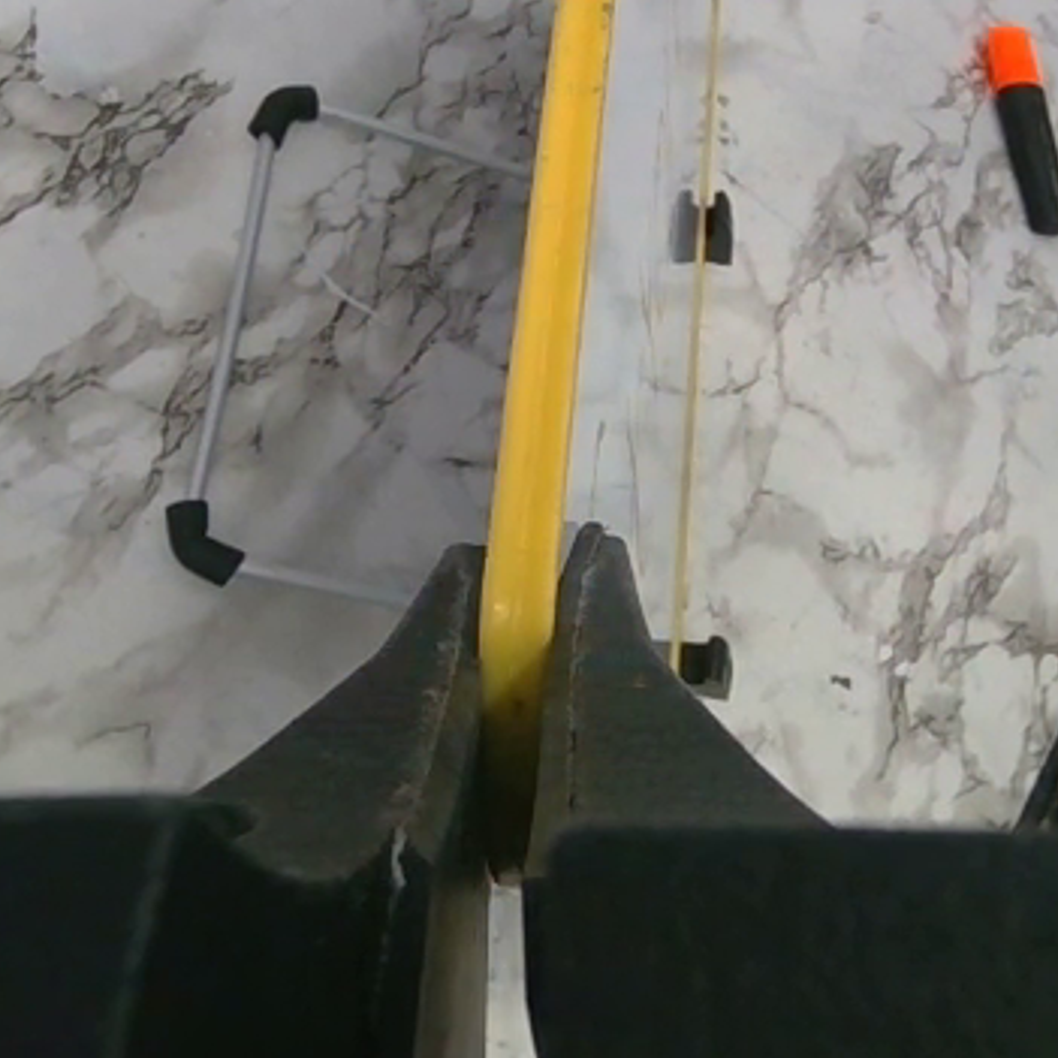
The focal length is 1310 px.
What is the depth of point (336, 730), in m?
0.090
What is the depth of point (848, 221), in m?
0.545
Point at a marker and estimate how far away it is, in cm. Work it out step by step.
Pixel: (1008, 43)
Edges: (1003, 29), (1054, 233)
Apparent span = √((1054 - 1003)² + (233 - 29)²) = 210 px
Actual span ≈ 10.7 cm
Distance = focal length × actual span / apparent span = 1310 × 10.7 / 210 = 66.7 cm
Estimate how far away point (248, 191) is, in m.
0.391
